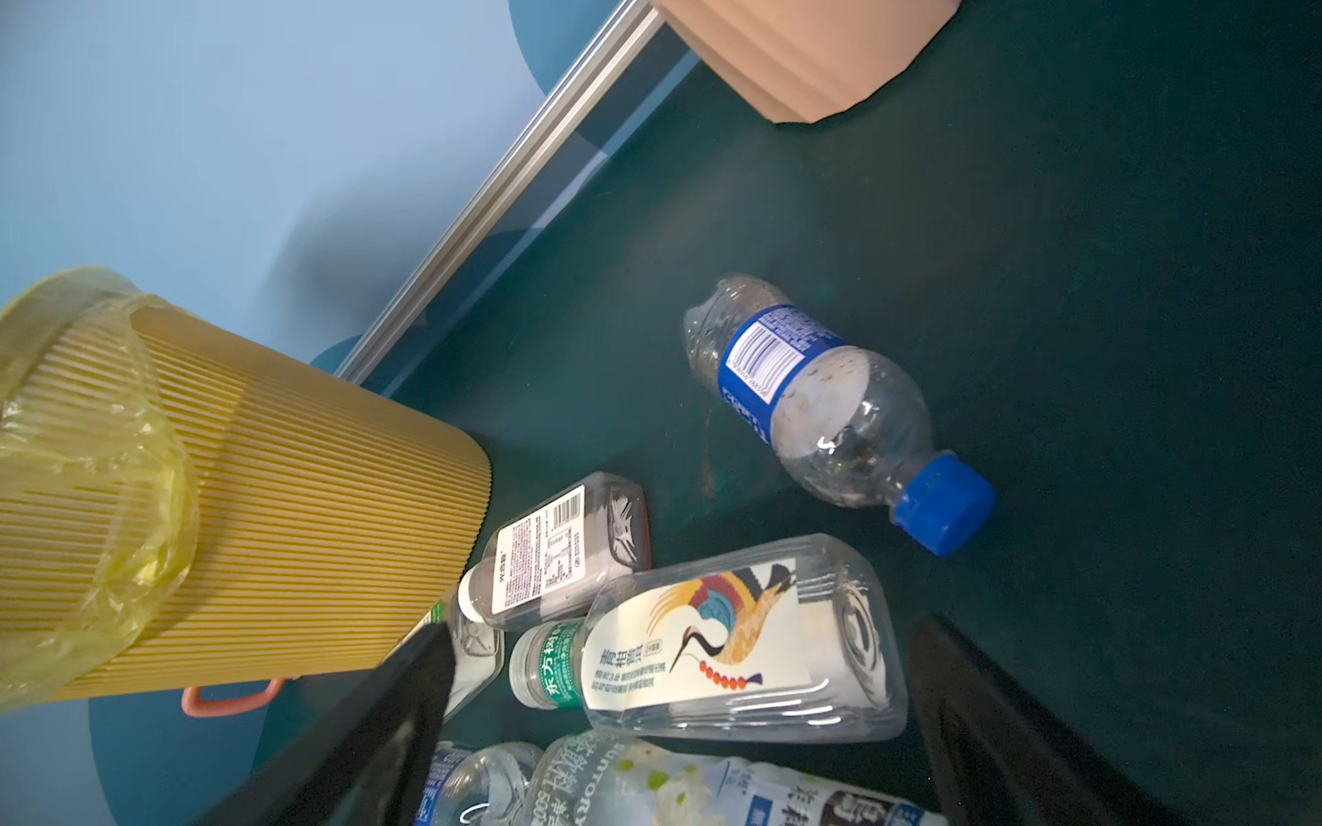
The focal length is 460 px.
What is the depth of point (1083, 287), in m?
0.18
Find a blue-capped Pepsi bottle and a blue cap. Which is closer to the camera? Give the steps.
Blue-capped Pepsi bottle: pixel (823, 397), depth ~ 18.0 cm
Blue cap: pixel (943, 509), depth ~ 15.4 cm
Comparison: 15.4 < 18.0
Closer to the camera: blue cap
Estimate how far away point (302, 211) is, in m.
0.53
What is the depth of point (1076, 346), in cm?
18.0
